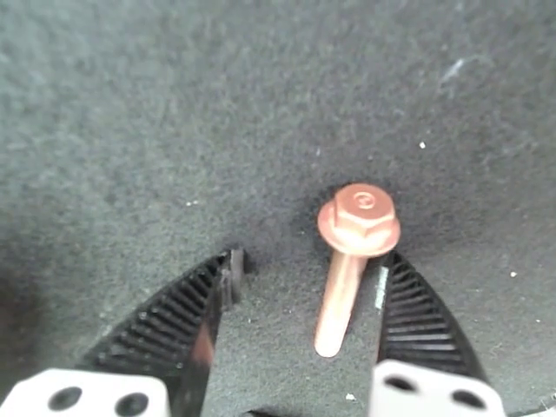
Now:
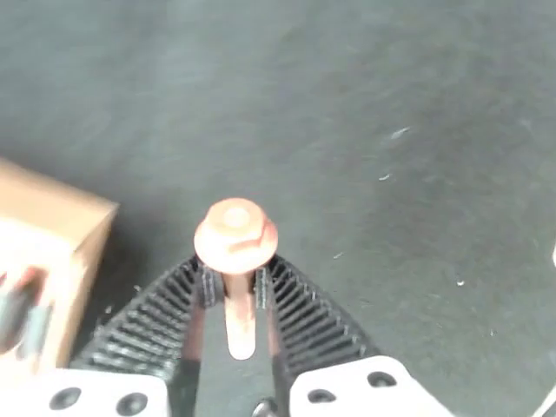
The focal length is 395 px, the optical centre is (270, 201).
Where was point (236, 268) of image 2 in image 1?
moved
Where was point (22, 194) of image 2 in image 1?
out of view
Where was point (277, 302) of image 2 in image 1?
on the gripper
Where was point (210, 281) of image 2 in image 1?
moved
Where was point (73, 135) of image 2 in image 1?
out of view
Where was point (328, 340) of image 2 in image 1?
moved
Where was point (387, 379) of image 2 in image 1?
on the gripper
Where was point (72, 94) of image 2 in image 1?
out of view
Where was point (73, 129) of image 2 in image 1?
out of view
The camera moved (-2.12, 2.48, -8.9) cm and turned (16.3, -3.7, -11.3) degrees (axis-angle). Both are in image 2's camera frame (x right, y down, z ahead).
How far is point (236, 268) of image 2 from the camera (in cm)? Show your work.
Match in image 1: it moved, so can't triangulate
Estimated depth ≈ 10.7 cm
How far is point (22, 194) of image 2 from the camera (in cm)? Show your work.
Match in image 1: out of view, so can't triangulate
Estimated depth ≈ 16.5 cm
